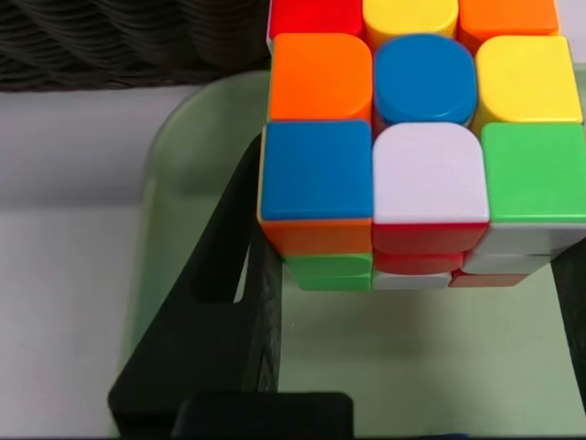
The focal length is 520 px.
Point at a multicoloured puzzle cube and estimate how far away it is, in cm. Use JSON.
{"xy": [429, 190], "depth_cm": 9.2}
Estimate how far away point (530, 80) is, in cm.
10.1
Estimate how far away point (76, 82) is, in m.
0.187
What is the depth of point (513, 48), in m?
0.104
